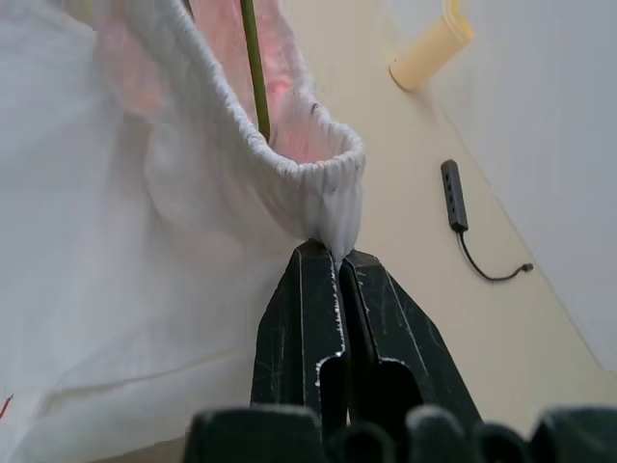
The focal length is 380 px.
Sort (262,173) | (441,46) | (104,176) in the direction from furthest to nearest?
(441,46) → (104,176) → (262,173)

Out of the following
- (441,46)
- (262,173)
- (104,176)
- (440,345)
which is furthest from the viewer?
(441,46)

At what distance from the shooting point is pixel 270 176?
87 millimetres

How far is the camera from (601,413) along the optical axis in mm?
49

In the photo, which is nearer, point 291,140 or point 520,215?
point 291,140

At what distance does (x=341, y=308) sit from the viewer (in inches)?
2.61

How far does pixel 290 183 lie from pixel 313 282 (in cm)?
2.3

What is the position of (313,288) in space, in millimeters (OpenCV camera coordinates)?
(2, 10, 69)

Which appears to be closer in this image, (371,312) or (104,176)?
(371,312)

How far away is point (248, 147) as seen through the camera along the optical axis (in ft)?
0.31

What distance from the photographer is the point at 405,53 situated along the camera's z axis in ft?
1.81

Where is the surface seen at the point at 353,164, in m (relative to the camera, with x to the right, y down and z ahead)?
(0.010, -0.014, 0.079)

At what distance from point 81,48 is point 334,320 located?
0.884 ft

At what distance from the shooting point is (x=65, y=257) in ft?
0.61

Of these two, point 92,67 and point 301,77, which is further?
point 92,67

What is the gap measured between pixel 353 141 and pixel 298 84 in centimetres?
4.0

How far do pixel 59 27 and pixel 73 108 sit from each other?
0.192 feet

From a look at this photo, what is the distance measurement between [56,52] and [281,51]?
198 mm

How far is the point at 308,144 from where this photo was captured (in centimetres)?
10.0

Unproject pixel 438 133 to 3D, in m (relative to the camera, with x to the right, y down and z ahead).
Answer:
(0.213, -0.153, 0.598)

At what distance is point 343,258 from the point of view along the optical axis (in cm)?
8.1

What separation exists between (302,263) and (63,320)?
0.17 m

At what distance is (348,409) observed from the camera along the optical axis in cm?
6.3
